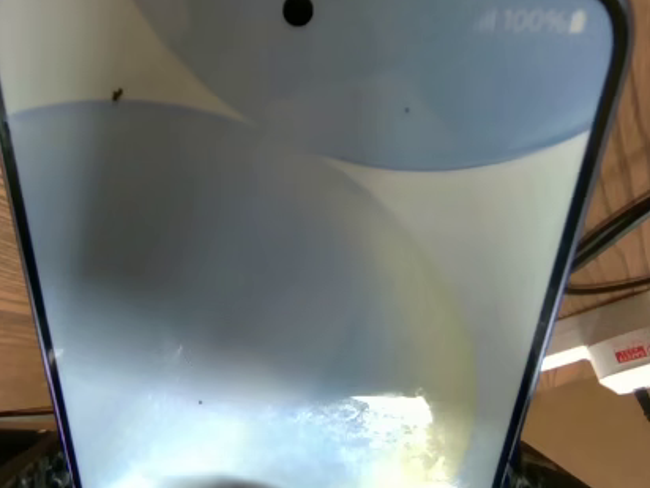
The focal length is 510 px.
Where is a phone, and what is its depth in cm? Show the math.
Position in the image: (302, 161)
Opposite edges: (27, 278), (565, 278)
Apparent span = 565 − 27 = 538 px
Actual span ≈ 7.5 cm
Distance = focal length × actual span ÷ apparent span = 510 × 7.5 ÷ 538 = 7.1 cm
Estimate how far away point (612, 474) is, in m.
0.666
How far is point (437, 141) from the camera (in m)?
0.063
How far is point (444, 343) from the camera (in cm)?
7.5
